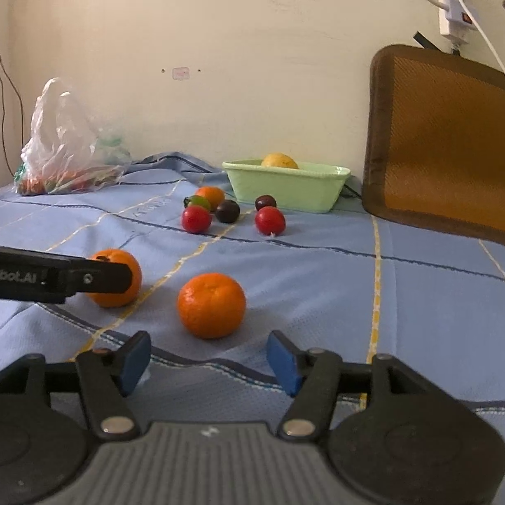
- the brown woven cushion at (x=454, y=160) / the light green basket at (x=309, y=188) distance: 28 cm.
- the light green basket depth from viewpoint: 35 cm.
- the orange at (x=211, y=304) width estimate: 4 cm.
- shallower of the brown woven cushion and the orange at (x=211, y=304): The orange.
